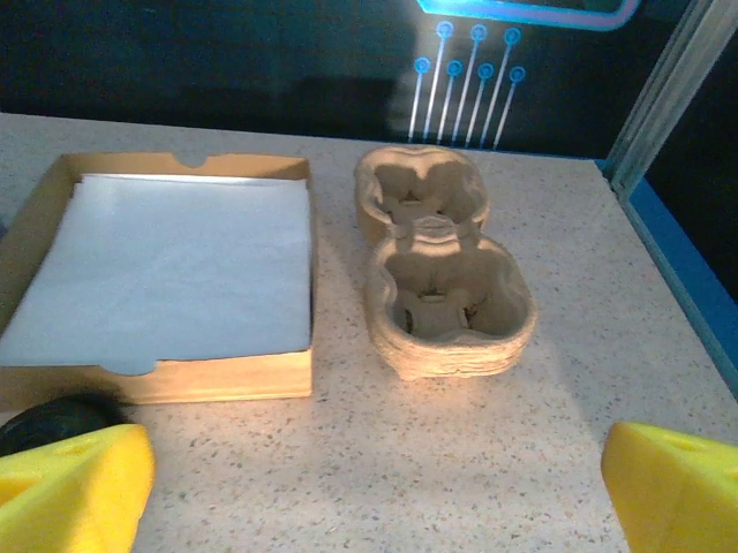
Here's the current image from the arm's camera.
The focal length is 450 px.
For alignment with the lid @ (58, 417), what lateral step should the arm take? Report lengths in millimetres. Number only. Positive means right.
-180
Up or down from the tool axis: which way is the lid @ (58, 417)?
down
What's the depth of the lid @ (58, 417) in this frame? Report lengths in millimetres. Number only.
254
